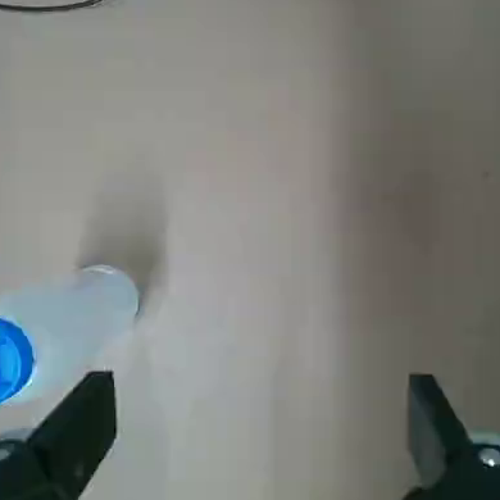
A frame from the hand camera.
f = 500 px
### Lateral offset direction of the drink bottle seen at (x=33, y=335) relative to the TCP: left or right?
left

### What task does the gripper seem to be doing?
It may be getting ready to pick something up, as its jaws are open and empty.

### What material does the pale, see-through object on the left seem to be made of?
It seems to be made of translucent plastic.

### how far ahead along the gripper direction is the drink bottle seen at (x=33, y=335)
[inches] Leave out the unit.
8.3

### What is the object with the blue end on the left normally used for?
It looks like a bottle, which is normally used for holding liquid.

